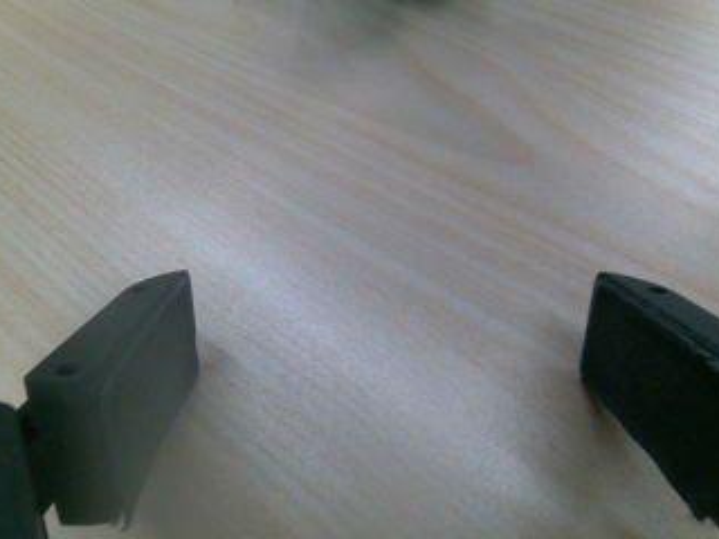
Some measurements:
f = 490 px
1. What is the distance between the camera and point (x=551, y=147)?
~13.5 cm
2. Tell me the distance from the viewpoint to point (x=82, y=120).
~13.6 cm
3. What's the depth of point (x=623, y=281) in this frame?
~8.4 cm
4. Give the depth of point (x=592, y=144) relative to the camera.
~13.6 cm
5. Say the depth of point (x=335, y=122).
~13.7 cm
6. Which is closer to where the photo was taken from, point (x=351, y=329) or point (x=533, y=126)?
point (x=351, y=329)
